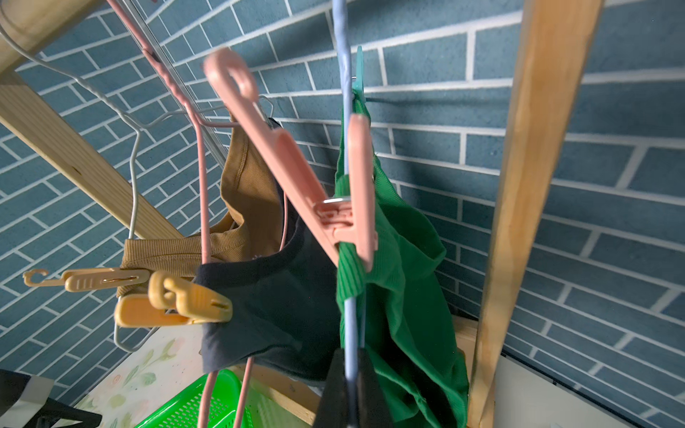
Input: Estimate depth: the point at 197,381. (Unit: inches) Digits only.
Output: 17.4
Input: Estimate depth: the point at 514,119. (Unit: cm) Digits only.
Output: 8.7
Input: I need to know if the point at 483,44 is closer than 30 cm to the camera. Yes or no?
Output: Yes
